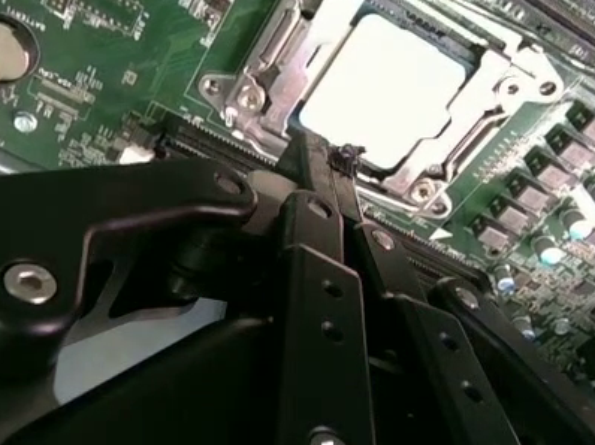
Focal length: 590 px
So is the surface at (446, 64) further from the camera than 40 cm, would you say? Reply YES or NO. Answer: NO
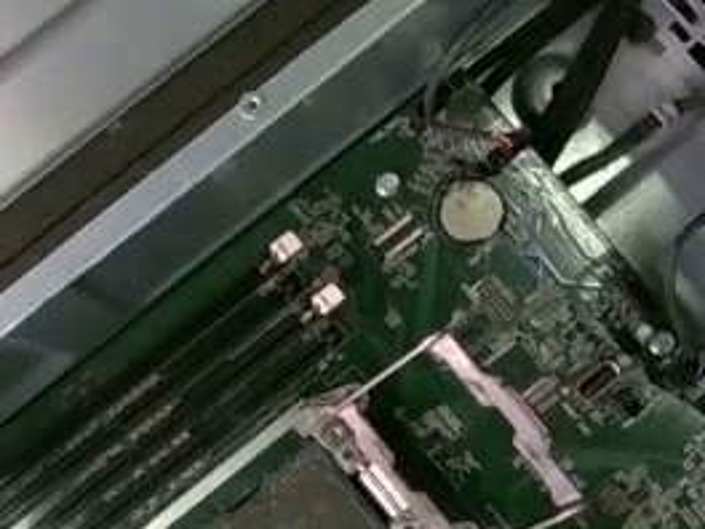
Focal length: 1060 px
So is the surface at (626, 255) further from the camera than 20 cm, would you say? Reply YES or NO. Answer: YES
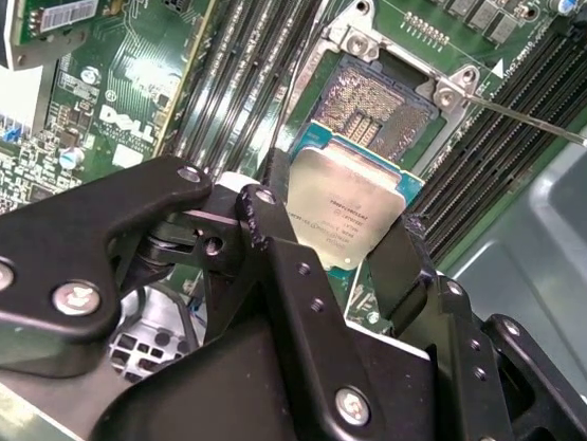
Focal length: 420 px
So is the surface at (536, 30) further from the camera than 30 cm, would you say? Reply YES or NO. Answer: NO
